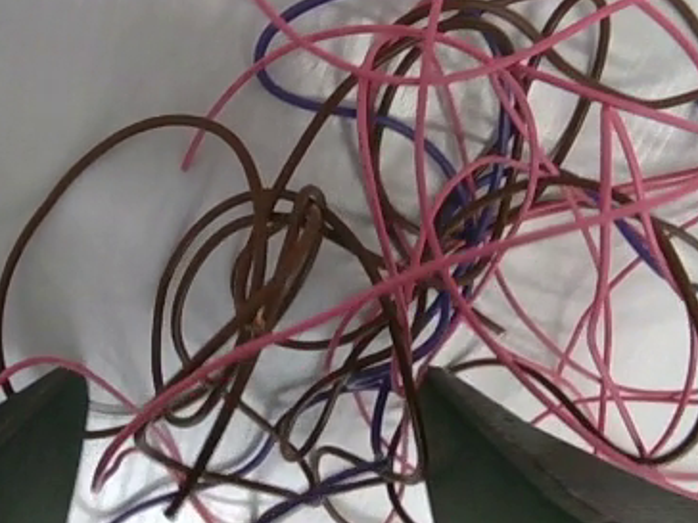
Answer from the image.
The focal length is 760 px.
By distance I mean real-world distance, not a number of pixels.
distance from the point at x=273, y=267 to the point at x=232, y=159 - 2.2 centimeters
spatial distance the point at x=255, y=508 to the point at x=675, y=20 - 13.5 centimeters
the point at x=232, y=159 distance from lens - 13.6 centimeters
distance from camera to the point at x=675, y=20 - 15.1 centimeters
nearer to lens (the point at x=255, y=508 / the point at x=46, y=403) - the point at x=46, y=403
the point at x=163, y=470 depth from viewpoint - 16.1 centimeters
